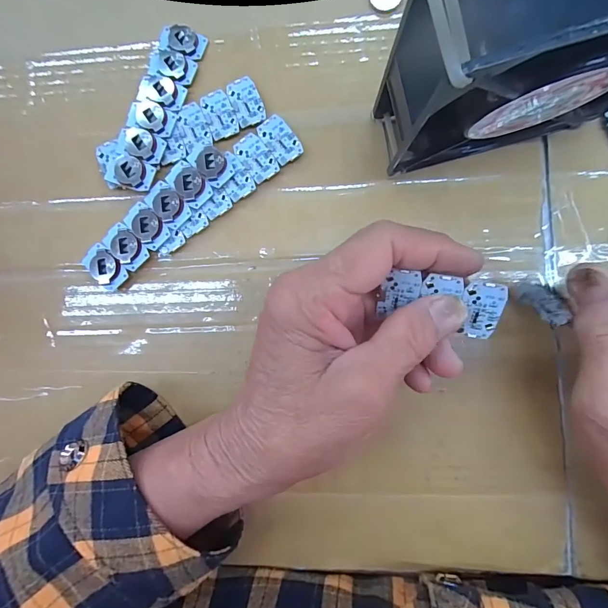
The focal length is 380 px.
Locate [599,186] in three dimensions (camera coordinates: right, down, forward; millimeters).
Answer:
(172, -69, 223)

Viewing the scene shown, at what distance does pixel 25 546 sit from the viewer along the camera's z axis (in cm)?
17.2

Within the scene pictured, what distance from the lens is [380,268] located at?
157mm

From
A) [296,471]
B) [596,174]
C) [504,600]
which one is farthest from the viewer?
[596,174]

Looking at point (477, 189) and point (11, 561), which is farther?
point (477, 189)

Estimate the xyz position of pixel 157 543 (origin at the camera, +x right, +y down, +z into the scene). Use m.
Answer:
(-0.062, 0.101, 0.161)

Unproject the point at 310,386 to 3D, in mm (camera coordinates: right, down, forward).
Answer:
(2, 32, 146)

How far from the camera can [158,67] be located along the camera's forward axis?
0.236 meters

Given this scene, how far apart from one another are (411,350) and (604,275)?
0.303 ft

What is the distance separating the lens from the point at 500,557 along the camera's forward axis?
8.69 inches

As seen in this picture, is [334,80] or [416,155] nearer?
[416,155]

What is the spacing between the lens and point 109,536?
6.44 inches

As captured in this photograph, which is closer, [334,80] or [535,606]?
[535,606]

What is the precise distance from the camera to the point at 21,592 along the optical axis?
0.166 m

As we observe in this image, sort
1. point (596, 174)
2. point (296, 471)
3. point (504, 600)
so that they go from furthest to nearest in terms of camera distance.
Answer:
point (596, 174), point (504, 600), point (296, 471)

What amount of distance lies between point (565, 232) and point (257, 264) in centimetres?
18.3

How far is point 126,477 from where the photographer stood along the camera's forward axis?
167 mm

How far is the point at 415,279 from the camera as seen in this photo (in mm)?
173

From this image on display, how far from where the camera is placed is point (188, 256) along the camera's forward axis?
0.788 feet

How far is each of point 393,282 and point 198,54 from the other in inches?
7.59

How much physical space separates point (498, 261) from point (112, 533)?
241 millimetres

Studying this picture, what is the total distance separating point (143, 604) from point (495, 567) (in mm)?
190

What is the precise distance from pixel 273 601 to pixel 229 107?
11.22 inches
